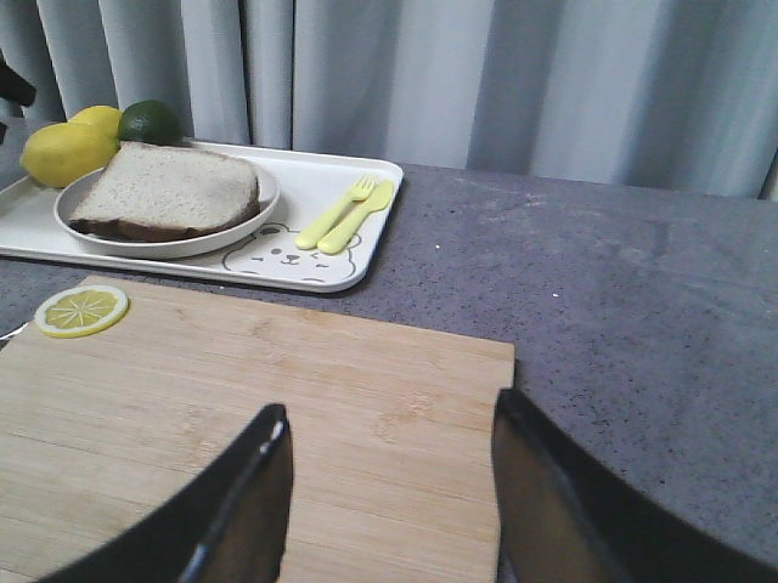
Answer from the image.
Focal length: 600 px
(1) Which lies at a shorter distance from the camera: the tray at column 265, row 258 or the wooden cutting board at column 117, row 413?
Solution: the wooden cutting board
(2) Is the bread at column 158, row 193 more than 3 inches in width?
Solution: yes
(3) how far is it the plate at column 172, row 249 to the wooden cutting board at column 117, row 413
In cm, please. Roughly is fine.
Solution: roughly 17 centimetres
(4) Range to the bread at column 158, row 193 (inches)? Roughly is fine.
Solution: roughly 20 inches
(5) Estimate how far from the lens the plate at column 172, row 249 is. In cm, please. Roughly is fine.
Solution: roughly 49 centimetres
